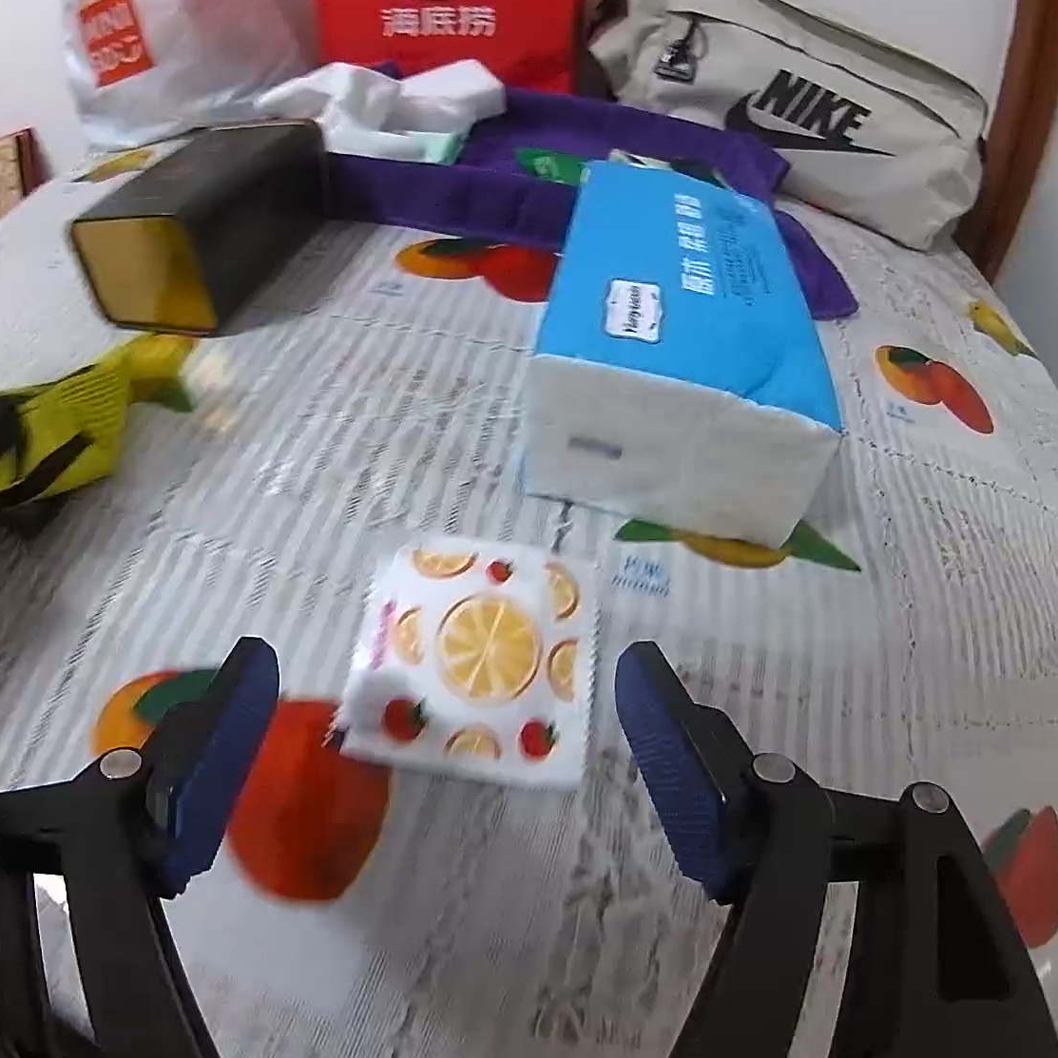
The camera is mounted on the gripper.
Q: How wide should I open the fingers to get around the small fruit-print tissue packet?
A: 0.063 m
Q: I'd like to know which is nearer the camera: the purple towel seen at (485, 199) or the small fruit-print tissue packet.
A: the small fruit-print tissue packet
